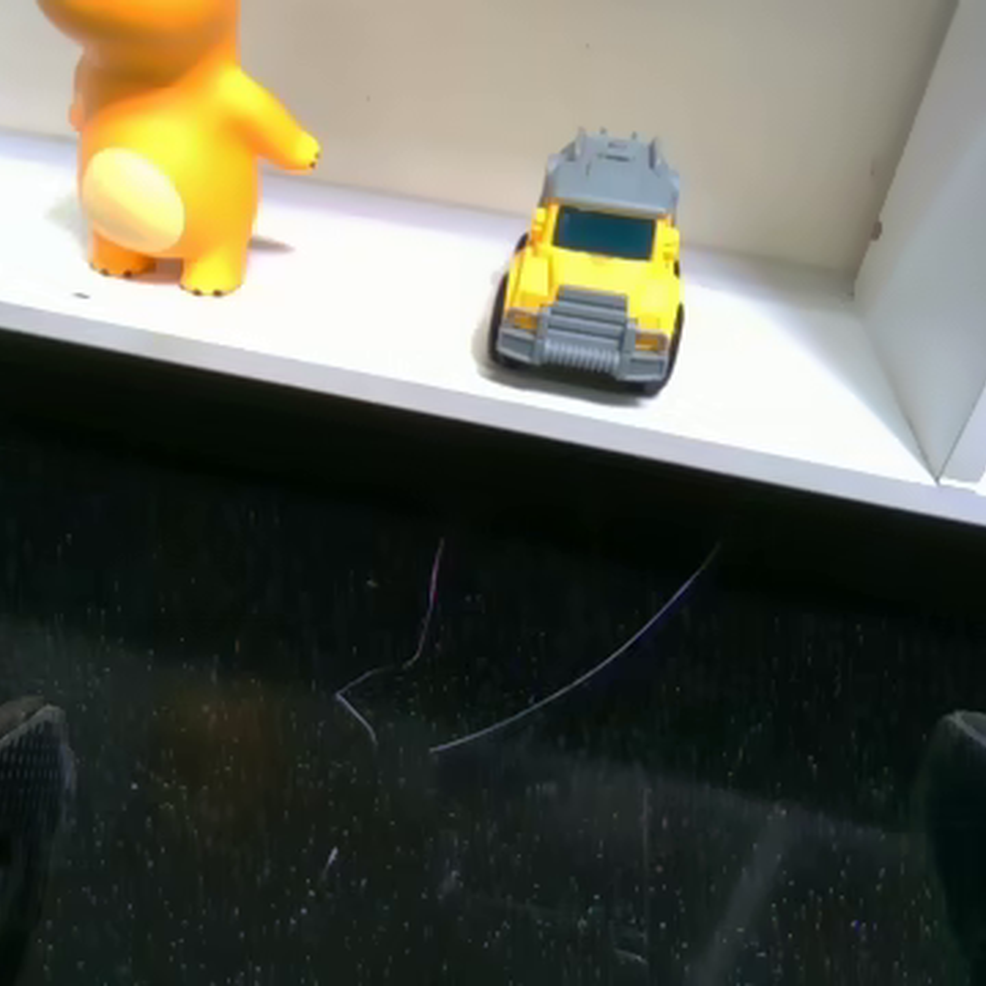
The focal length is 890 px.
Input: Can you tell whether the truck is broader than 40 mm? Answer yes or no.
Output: Yes.
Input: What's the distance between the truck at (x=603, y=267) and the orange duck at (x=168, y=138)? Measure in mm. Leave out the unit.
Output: 155
